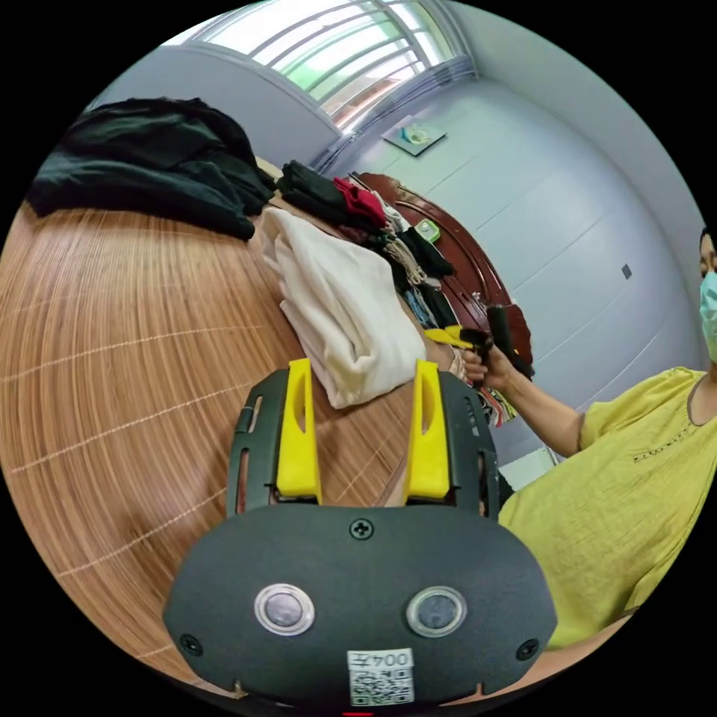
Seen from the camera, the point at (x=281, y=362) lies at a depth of 0.25 metres.
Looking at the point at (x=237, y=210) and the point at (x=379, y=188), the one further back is the point at (x=379, y=188).
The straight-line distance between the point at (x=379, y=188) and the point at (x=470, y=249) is 1.08 metres.
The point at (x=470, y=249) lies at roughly 1.44 metres from the camera.
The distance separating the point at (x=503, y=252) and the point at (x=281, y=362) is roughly 1.92 metres.
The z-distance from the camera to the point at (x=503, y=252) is 1.35 metres.
